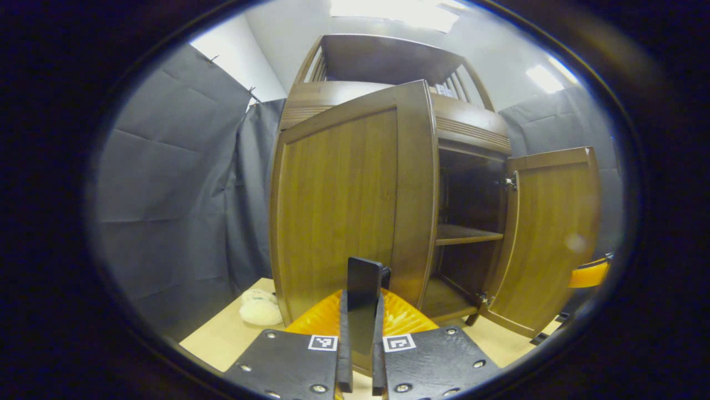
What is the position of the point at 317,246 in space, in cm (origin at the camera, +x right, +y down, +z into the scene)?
(-3.5, 4.6, 15.8)

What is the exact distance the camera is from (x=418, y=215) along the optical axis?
0.355 feet

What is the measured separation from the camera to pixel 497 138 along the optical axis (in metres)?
0.201

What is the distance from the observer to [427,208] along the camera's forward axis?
0.344 ft

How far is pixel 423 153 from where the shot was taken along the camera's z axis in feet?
0.349

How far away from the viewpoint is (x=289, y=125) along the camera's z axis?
0.607ft

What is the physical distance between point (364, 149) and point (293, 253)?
0.137 meters

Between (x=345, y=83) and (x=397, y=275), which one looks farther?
(x=345, y=83)

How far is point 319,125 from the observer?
160 millimetres

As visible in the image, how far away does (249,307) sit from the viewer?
0.615 ft

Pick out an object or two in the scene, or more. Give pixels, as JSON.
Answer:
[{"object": "flat black handle", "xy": [363, 303]}, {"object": "shelf", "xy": [466, 236]}, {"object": "light wood tabletop", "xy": [221, 339]}, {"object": "shoe cabinet", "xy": [471, 119]}]

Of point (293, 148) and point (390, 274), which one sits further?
point (293, 148)

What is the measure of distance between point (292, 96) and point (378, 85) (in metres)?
0.115

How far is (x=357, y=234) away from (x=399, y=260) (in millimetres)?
40

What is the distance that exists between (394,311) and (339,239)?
79 millimetres

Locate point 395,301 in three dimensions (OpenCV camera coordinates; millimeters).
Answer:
(27, 73, 96)

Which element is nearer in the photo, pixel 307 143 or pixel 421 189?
pixel 421 189

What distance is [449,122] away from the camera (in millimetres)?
195
